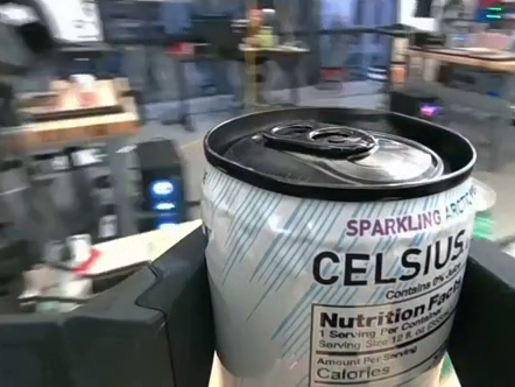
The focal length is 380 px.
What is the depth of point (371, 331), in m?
0.064
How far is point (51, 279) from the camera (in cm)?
51.5
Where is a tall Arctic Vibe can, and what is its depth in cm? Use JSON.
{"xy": [338, 190], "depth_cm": 5.9}
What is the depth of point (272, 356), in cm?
6.8
